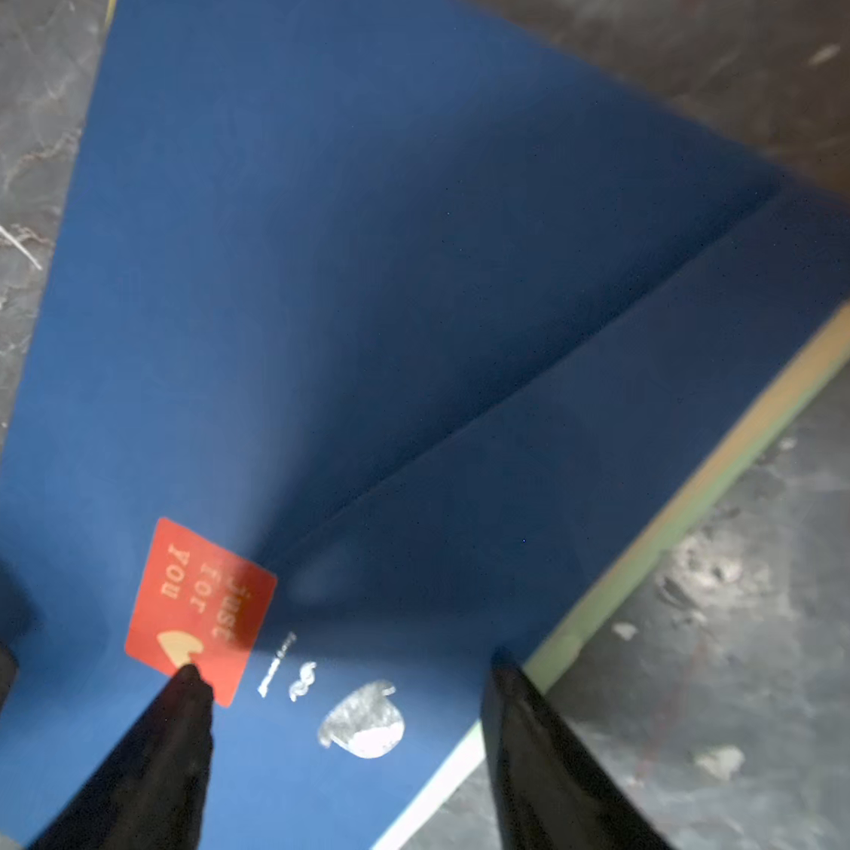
What's the depth of the navy envelope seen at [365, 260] in this frame? 0.084 m
Calculate the end-effector-frame translation, excluding approach, that aligns the gripper with the navy envelope. right: 0.001 m and up: 0.070 m
